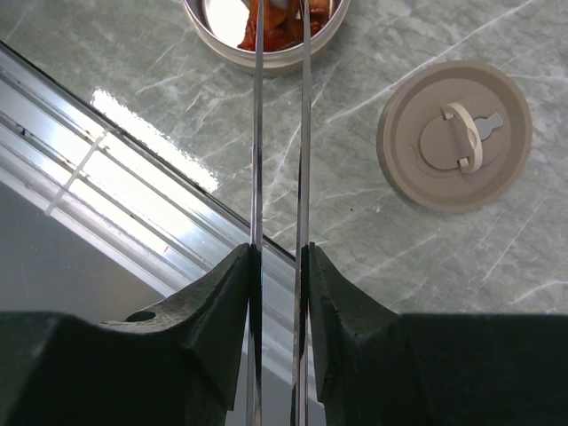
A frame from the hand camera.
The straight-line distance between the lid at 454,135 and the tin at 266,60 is 6.0 inches.
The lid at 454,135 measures 4.5 inches across.
